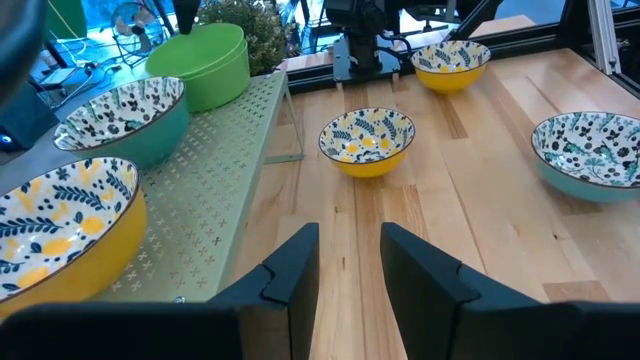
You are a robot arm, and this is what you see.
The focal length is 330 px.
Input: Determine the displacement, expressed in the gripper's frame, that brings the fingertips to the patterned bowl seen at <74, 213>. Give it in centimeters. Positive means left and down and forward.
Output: (19.5, 4.7, 11.9)
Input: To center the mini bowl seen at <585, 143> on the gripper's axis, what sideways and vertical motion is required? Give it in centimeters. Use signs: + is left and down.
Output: (-29.0, 2.7)
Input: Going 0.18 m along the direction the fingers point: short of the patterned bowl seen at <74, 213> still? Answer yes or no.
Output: No.
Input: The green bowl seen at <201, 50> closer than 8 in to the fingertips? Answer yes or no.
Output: No.
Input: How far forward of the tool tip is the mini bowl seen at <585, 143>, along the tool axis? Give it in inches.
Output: 10.4
